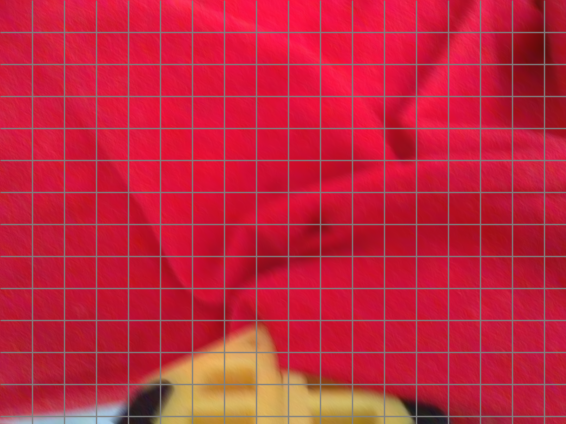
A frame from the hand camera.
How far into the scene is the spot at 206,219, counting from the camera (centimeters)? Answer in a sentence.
The estimated depth of the spot at 206,219 from the camera is 11.3 centimeters.
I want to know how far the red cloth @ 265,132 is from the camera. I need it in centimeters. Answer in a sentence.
The red cloth @ 265,132 sits 12.1 centimeters from the camera.
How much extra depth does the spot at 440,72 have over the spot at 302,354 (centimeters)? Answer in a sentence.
How much farther the spot at 440,72 is than the spot at 302,354 from the camera: 6.4 centimeters.
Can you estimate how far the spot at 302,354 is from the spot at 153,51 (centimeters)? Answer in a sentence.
The straight-line distance between the spot at 153,51 and the spot at 302,354 is 10.6 centimeters.
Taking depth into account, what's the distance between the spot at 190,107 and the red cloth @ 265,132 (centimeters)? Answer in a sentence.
The segment joining the spot at 190,107 and the red cloth @ 265,132 has a length of 2.7 centimeters.
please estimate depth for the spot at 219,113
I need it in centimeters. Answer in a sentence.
The camera sees the spot at 219,113 at a depth of 12.0 centimeters.
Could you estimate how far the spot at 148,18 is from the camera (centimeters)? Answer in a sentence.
Looking through the camera, the spot at 148,18 is about 11.5 centimeters away.
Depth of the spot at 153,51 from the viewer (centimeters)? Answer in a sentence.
The distance between the lens and the spot at 153,51 is 11.6 centimeters.
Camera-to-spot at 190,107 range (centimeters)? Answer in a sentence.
The z-distance from the camera to the spot at 190,107 is 11.7 centimeters.
